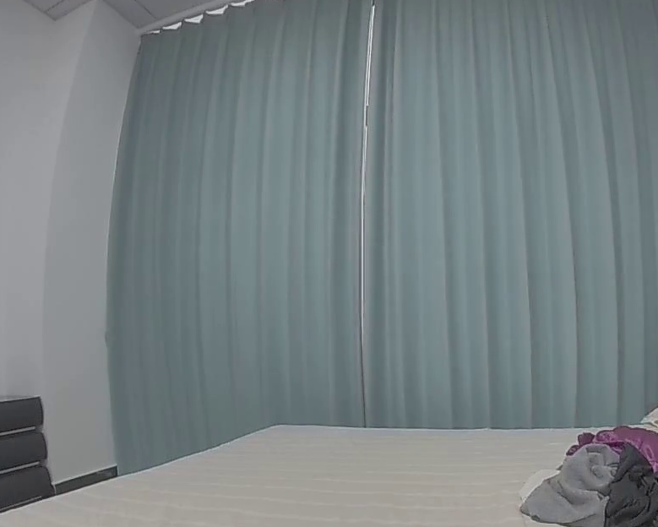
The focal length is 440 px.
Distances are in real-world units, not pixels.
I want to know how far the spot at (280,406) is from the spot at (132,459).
1.102 m
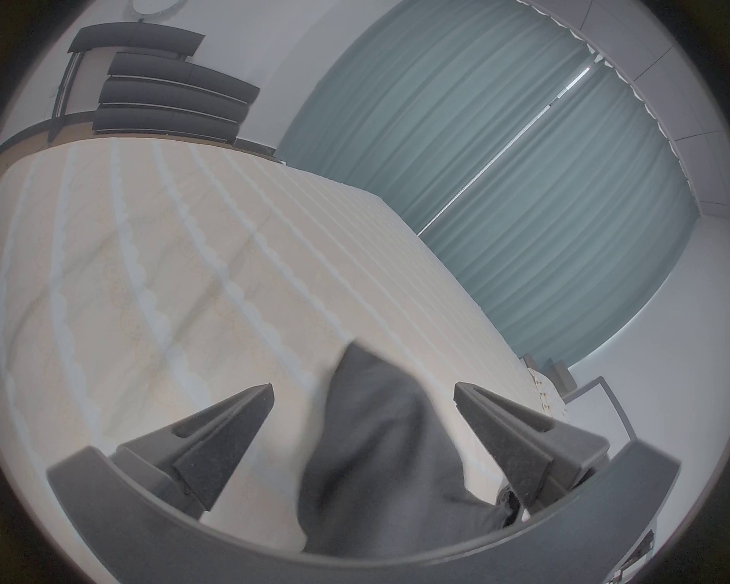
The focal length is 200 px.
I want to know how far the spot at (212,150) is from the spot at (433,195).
1.302 m
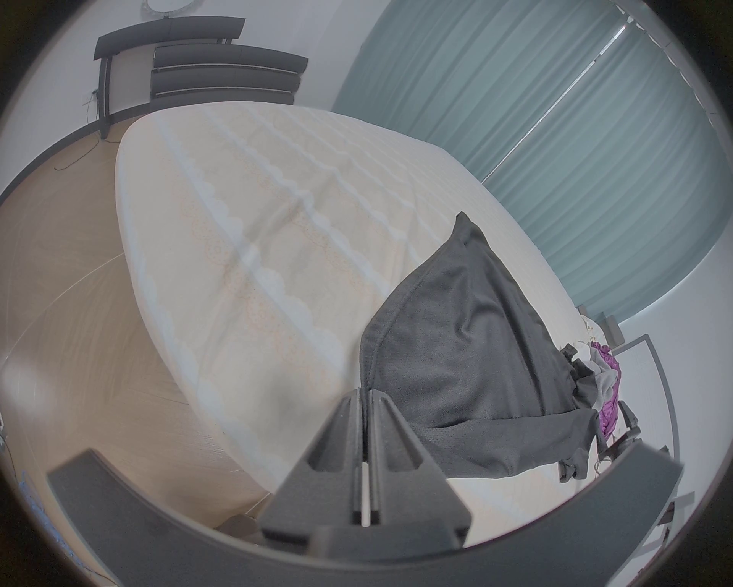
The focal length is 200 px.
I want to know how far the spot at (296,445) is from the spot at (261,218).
0.165 m
